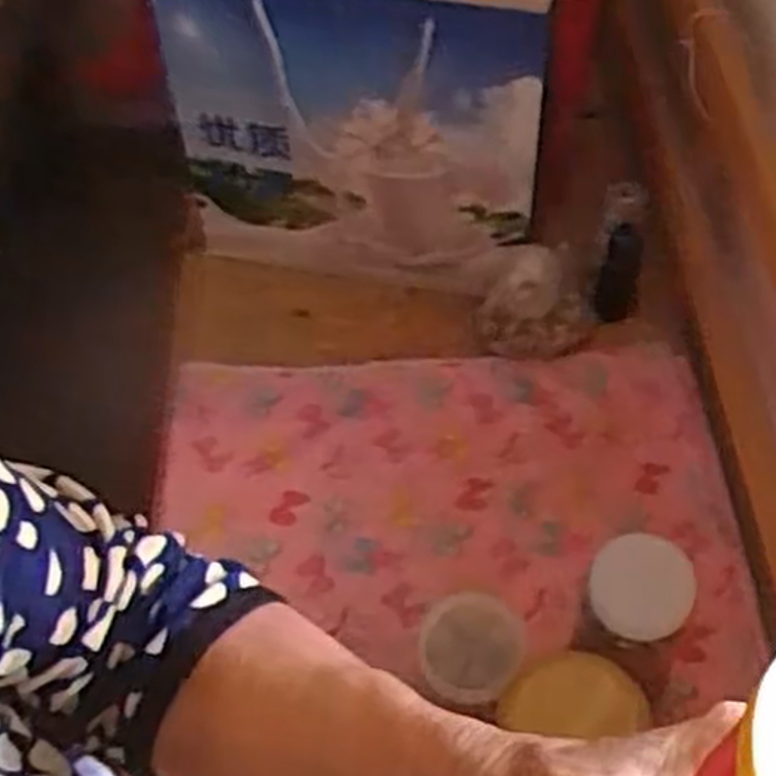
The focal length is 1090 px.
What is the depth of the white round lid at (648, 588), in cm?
72.7
